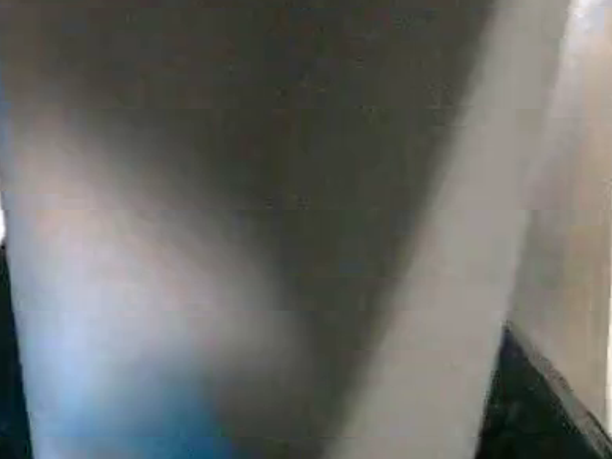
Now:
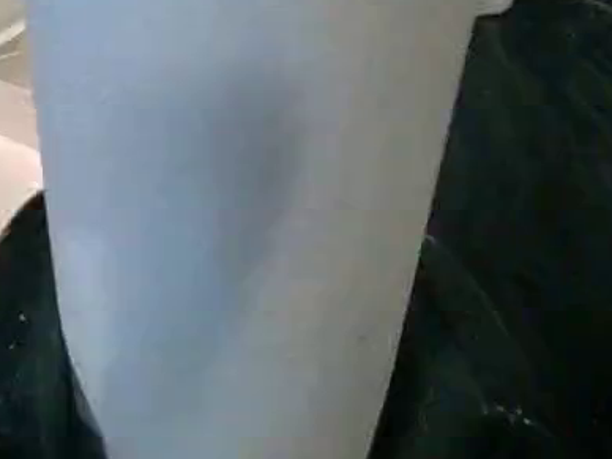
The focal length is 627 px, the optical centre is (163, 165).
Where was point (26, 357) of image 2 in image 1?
on the gripper
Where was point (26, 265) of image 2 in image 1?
on the gripper
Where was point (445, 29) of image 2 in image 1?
moved
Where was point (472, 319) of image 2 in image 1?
on the gripper
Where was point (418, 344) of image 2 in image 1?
on the gripper
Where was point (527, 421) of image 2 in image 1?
on the gripper
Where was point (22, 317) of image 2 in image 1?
on the gripper
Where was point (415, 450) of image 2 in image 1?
on the gripper
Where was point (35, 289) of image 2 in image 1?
on the gripper
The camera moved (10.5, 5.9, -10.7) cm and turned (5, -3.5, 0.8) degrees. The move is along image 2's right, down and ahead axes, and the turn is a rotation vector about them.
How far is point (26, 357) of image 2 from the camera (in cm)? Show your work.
In image 1: it moves with the camera, so can't triangulate
Depth ≈ 6.3 cm
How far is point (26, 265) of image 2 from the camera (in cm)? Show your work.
In image 1: it moves with the camera, so can't triangulate
Depth ≈ 7.3 cm
